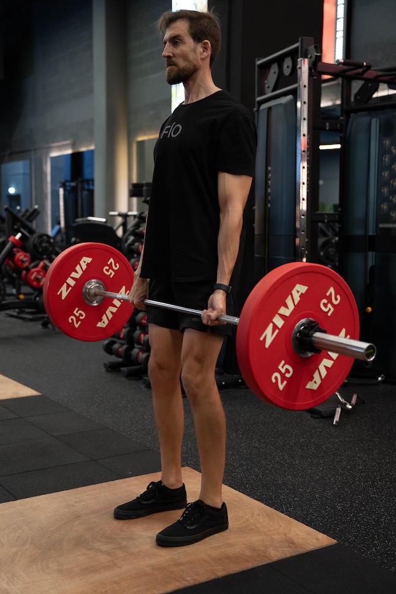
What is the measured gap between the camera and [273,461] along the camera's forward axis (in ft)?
8.17

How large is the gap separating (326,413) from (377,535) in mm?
1231

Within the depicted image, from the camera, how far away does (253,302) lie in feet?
4.65

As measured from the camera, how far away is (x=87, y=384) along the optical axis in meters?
3.82

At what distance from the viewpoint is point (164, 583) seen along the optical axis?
1522 millimetres

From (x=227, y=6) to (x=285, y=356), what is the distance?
293 cm

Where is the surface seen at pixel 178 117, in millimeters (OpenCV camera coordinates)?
(-54, -487, 1710)

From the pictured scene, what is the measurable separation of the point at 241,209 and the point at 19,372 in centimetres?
290

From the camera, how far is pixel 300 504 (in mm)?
2078

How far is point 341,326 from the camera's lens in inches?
61.3

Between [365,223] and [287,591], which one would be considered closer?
[287,591]

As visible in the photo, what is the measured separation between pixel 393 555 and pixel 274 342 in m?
0.76

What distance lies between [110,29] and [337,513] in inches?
335

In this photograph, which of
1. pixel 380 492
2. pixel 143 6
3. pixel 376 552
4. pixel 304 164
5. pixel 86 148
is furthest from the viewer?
pixel 86 148

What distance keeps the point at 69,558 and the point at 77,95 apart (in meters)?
9.79

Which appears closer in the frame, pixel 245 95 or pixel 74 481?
pixel 74 481

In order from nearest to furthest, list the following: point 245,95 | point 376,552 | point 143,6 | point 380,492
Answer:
point 376,552, point 380,492, point 245,95, point 143,6

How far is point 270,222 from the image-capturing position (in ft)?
11.1

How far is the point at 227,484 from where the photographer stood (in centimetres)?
224

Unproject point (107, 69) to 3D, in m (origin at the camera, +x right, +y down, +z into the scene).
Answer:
(-1.31, -3.30, 9.12)

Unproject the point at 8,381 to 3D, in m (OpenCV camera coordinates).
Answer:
(-1.13, 0.50, 3.77)

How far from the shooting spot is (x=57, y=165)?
37.8ft
